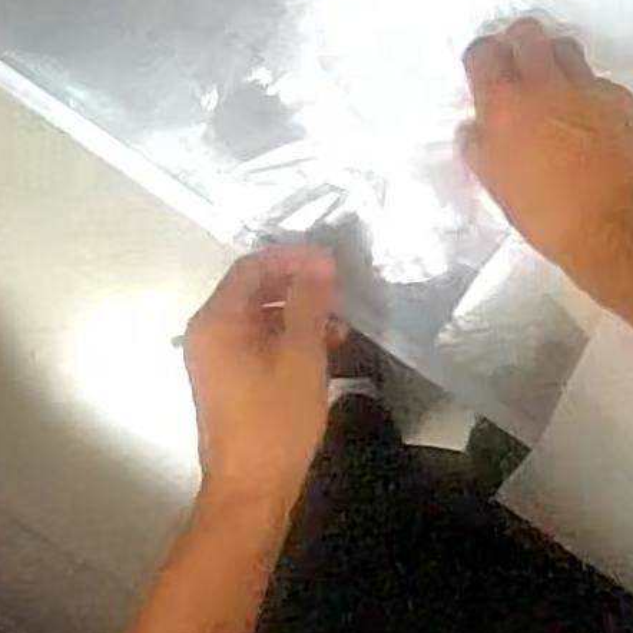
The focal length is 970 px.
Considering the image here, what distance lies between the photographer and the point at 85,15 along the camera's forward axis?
21.92 inches

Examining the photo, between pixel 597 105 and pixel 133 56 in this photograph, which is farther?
pixel 133 56

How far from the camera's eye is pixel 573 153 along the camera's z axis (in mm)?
452

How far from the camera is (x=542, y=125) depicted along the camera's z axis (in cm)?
46.0

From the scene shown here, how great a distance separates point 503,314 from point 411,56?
0.162 m

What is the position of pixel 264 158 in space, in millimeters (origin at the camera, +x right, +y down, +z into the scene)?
(-30, -90, 551)

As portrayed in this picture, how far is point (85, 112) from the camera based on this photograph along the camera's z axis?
55.1cm

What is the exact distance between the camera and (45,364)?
56.21 inches

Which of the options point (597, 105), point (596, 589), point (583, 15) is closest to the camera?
point (597, 105)

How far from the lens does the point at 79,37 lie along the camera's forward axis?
0.555 metres

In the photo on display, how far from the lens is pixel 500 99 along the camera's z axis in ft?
1.557

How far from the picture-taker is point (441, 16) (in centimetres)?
54.1

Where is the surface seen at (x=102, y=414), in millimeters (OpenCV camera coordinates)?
(-300, 134, 1452)

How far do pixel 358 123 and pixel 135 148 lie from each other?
4.98 inches

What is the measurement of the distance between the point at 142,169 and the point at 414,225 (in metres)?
0.157

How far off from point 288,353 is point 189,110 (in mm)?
160

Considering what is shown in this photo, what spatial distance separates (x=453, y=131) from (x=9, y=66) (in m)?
0.252

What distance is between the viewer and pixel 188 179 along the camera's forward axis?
0.551m

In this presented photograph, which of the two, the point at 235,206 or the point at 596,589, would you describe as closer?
the point at 235,206

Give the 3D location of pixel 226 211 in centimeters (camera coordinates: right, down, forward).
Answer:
(-5.0, -6.0, 55.3)

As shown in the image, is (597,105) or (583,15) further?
(583,15)

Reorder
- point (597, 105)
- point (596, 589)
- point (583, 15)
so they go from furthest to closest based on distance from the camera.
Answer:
1. point (596, 589)
2. point (583, 15)
3. point (597, 105)

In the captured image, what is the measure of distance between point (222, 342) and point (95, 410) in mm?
1012
